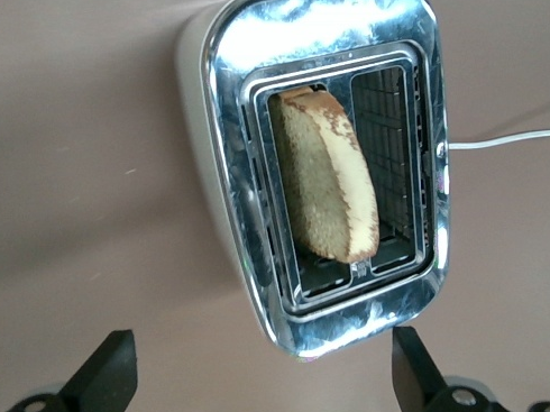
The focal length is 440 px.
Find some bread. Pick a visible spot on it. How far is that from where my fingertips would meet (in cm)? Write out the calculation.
Where the fingertips would meet: pixel (264, 336), depth ≈ 16.4 cm
Bread: pixel (323, 182), depth ≈ 23.5 cm
Ahead = object depth - fingertip depth = 23.5 - 16.4 = 7.1 cm
Right of the fingertips ≈ 2.7 cm
Down from the fingertips ≈ -5.7 cm
Total distance = sqrt(ahead^2 + right^2 + down^2) = sqrt(7.1^2 + 2.7^2 + (-5.7)^2) = 9.5 cm
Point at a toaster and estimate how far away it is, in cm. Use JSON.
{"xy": [323, 12], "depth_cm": 23.5}
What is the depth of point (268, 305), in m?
0.277
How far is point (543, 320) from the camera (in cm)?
68.5
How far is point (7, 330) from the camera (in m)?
0.400
